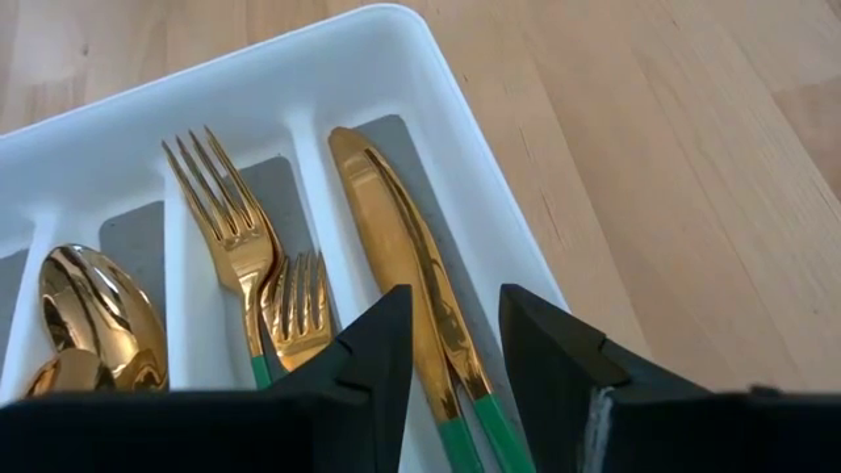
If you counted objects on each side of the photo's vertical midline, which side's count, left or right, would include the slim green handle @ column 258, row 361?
Left
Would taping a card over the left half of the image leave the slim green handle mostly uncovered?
No
